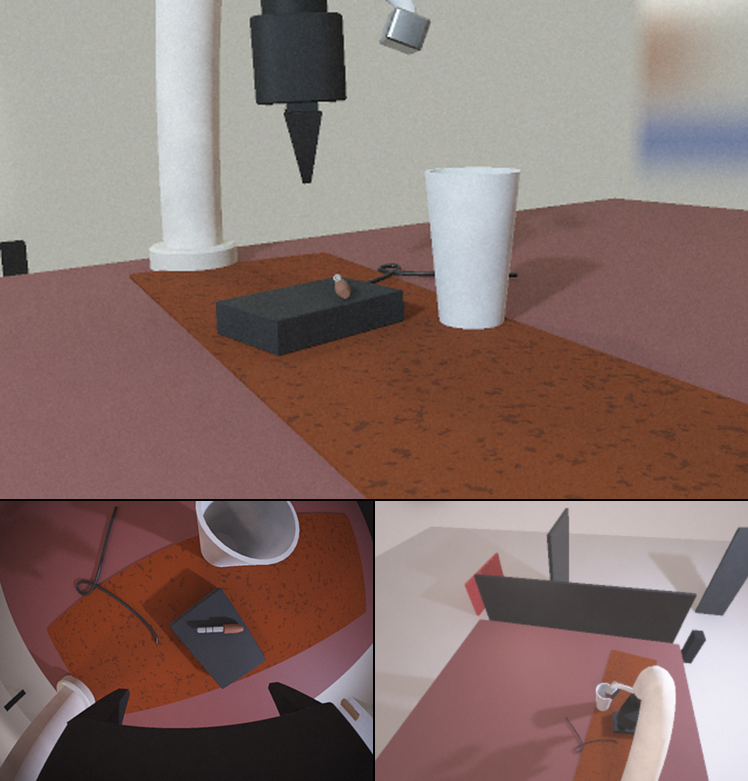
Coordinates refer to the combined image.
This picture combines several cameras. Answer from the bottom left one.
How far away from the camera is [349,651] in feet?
0.700

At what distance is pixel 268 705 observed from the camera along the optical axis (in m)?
0.254

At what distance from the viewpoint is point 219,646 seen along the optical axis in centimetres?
18.6

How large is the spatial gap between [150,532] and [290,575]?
0.198 m

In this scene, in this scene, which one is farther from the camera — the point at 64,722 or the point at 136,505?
the point at 64,722

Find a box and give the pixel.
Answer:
(218, 646)

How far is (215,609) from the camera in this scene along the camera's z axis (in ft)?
0.560

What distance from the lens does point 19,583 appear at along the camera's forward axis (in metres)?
0.176

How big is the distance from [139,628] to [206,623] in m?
0.091

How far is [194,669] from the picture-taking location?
225mm

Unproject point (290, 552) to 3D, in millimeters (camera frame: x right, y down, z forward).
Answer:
(64, -55, 71)

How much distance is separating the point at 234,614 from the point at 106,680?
225mm

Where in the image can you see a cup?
[246, 531]

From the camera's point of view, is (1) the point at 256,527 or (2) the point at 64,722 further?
(2) the point at 64,722

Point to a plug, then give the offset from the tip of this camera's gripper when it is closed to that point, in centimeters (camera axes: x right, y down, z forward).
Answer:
(223, 628), offset (3.0, -5.0, 6.3)

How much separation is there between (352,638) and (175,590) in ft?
1.239

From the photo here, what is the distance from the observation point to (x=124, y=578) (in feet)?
0.596

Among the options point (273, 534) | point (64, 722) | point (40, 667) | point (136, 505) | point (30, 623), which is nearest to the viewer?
point (273, 534)

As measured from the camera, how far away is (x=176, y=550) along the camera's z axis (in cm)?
17.0

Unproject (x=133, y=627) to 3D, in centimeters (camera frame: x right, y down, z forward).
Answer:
(-7.2, -1.9, 20.5)
